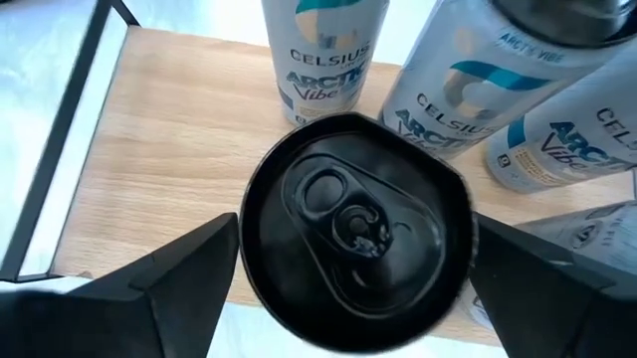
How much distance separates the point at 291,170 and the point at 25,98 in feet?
1.39

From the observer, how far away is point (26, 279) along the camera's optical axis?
0.639ft

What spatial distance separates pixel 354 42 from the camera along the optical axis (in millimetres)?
137

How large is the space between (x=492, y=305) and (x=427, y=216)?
30 millimetres

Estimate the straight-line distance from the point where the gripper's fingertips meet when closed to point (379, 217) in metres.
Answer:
0.01

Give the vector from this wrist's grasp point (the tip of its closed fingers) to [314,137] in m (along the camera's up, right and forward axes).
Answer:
(0.033, -0.012, 0.001)

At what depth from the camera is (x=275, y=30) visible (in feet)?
0.46

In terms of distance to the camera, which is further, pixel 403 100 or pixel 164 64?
pixel 164 64

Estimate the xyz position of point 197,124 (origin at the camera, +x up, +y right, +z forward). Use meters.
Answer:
(0.041, -0.091, 0.243)

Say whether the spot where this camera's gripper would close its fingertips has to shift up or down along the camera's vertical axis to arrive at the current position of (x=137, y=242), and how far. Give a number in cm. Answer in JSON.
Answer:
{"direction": "down", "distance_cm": 2.5}

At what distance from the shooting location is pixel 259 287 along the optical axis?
10.0 centimetres

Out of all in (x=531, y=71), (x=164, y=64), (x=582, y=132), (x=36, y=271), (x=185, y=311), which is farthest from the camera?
(x=164, y=64)

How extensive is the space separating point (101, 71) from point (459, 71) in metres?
0.25

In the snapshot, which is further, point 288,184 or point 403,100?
point 403,100

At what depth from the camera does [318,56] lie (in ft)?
0.47

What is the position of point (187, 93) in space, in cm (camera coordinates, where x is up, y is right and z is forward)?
(6.6, -10.1, 24.8)

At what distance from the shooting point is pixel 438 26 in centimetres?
11.2

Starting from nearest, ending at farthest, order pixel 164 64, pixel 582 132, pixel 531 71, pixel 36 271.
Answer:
pixel 531 71 < pixel 582 132 < pixel 36 271 < pixel 164 64

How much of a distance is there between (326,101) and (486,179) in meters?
0.14

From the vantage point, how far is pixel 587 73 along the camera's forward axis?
98 mm

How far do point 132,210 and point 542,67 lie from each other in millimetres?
244

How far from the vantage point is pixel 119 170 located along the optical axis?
0.766 ft

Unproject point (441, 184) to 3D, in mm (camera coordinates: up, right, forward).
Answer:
(-2, 39, 103)

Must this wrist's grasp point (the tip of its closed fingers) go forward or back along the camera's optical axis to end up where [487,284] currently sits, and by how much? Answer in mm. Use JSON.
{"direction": "back", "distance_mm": 18}

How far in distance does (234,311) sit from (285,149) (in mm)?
190

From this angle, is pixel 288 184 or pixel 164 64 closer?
pixel 288 184

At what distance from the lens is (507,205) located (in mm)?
232
